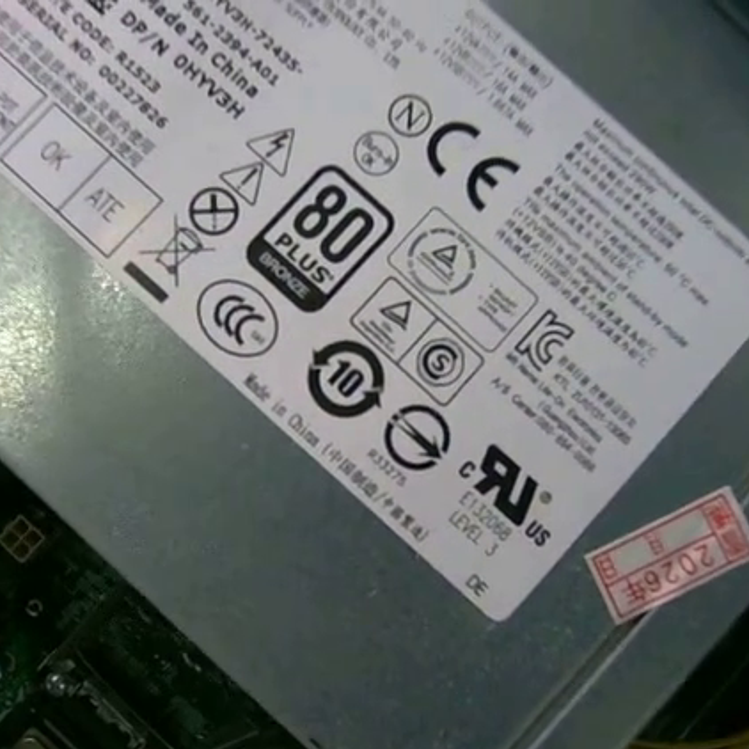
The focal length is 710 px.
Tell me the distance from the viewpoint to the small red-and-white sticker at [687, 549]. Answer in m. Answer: 0.063 m
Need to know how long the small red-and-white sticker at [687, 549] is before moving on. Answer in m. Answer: 0.015 m
